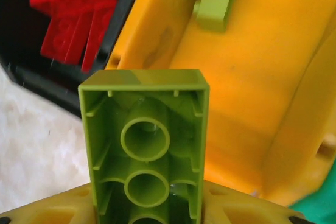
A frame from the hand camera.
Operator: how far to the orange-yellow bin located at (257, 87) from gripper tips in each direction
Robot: right by 85 mm, up by 2 mm, forward by 102 mm
